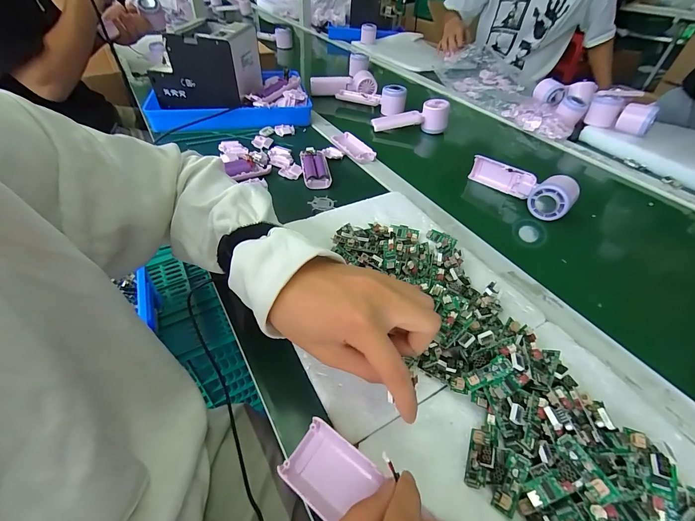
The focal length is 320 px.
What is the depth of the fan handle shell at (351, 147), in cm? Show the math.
Edges: (337, 135), (372, 161)
Physical size ≈ 8.3 cm
Size in the image = sqrt((372 - 337)^2 + (161 - 135)^2) = 44 px
Distance from the camera = focal length * physical size / size in the image = 320 * 8.3 / 44 = 60.4 cm
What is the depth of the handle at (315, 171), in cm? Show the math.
Edges: (311, 147), (319, 189)
Physical size ≈ 7.3 cm
Size in the image = sqrt((319 - 311)^2 + (189 - 147)^2) = 43 px
Distance from the camera = focal length * physical size / size in the image = 320 * 7.3 / 43 = 54.3 cm
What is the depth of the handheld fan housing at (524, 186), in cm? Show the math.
Edges: (468, 176), (576, 201)
Physical size ≈ 18.2 cm
Size in the image = sqrt((576 - 468)^2 + (201 - 176)^2) = 111 px
Distance from the camera = focal length * physical size / size in the image = 320 * 18.2 / 111 = 52.5 cm
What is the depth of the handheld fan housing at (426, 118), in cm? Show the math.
Edges: (371, 119), (447, 119)
Physical size ≈ 16.3 cm
Size in the image = 447 - 371 = 76 px
Distance from the camera = focal length * physical size / size in the image = 320 * 16.3 / 76 = 68.6 cm
